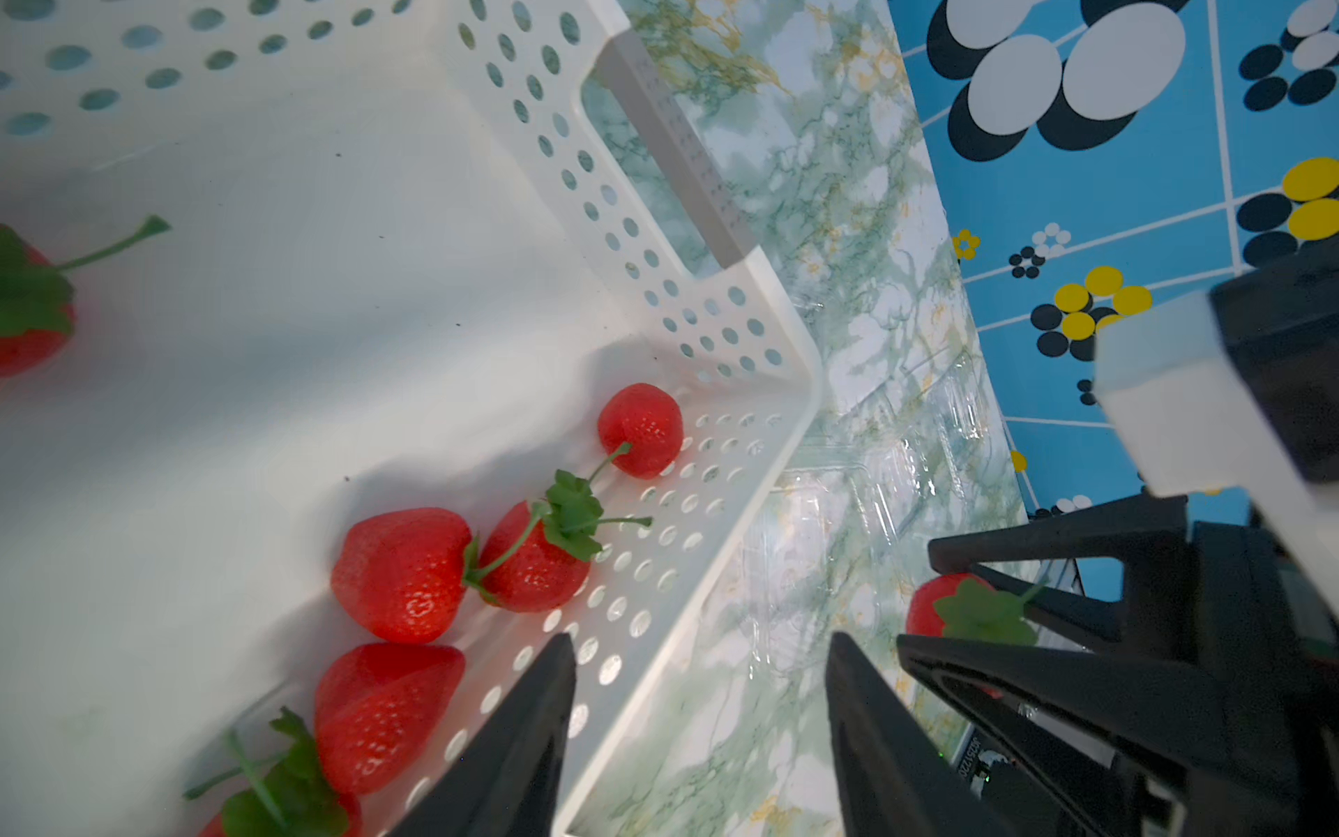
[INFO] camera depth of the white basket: 7 in
